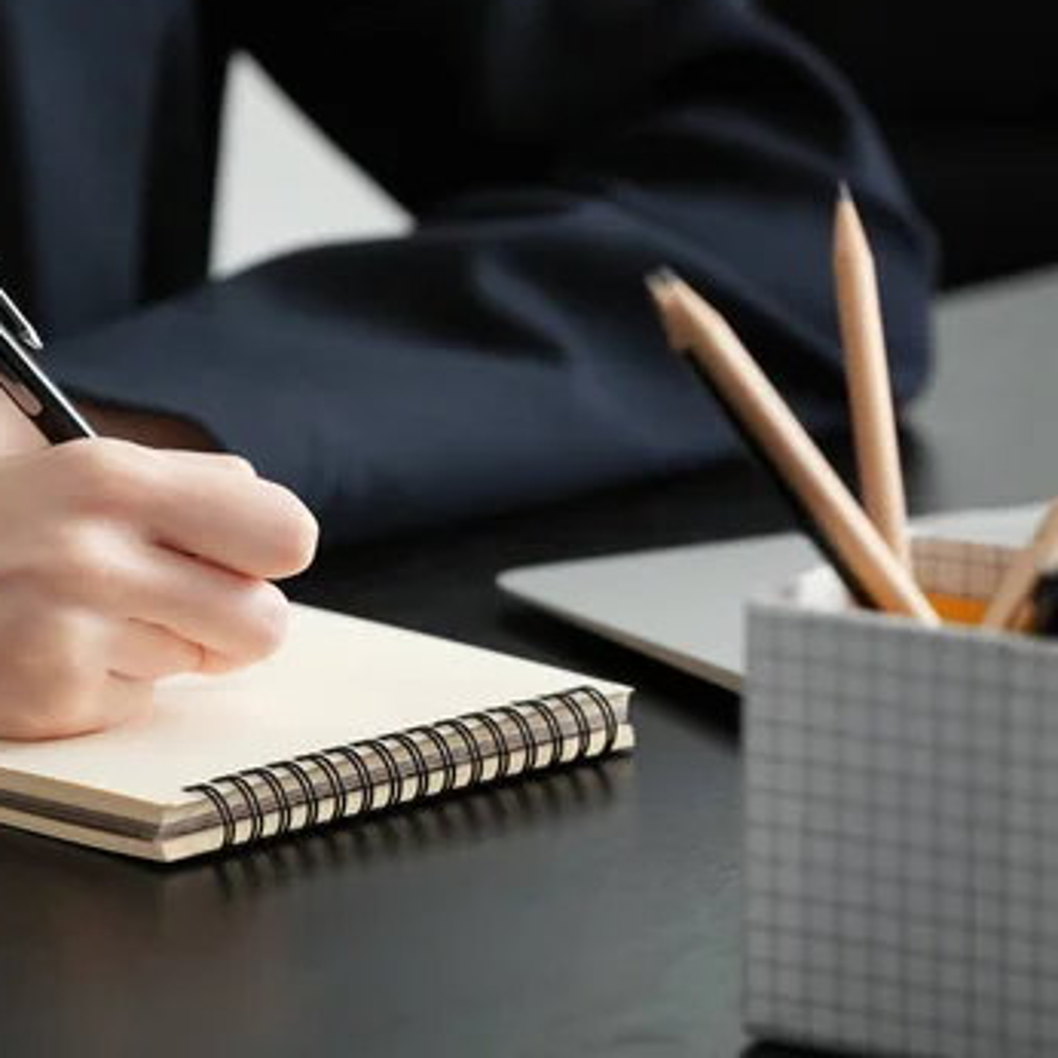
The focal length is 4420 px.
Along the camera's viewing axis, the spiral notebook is 0.93m out.
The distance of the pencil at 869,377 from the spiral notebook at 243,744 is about 0.17m.
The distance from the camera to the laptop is 1.07m.
